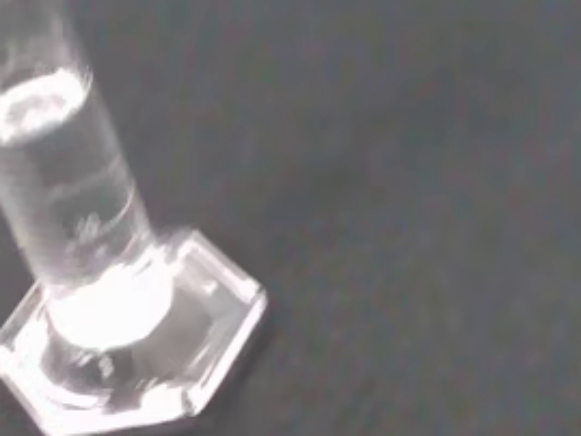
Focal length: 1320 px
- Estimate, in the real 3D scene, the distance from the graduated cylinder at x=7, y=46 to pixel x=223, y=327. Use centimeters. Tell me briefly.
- A straight line from the graduated cylinder at x=7, y=46 to pixel x=223, y=327 would be 8 centimeters long.
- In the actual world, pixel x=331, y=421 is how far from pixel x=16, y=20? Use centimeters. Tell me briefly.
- The distance separating pixel x=331, y=421 and pixel x=16, y=20 is roughly 10 centimeters.
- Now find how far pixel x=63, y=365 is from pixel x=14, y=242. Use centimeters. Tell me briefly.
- The distance separating pixel x=14, y=242 and pixel x=63, y=365 is roughly 6 centimeters.
